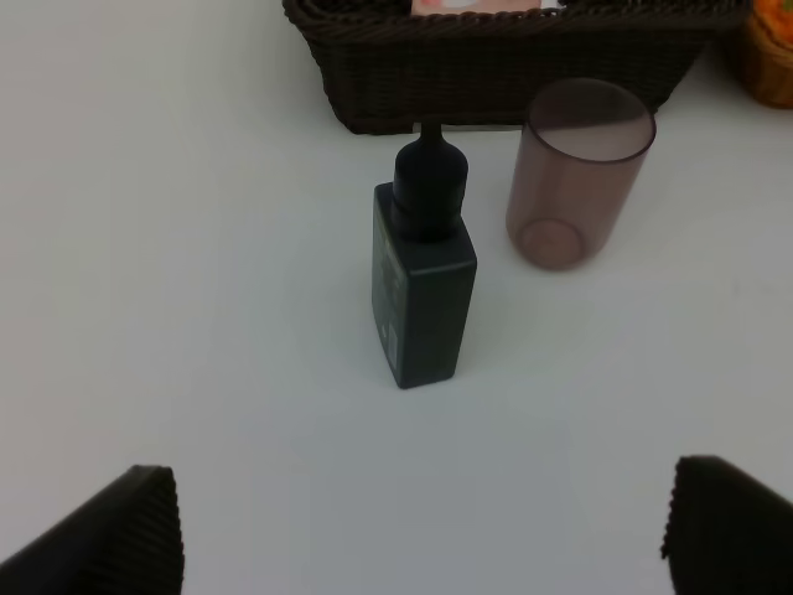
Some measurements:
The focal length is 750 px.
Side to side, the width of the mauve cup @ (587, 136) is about 2.5 inches.
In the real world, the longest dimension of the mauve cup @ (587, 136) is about 4.4 inches.
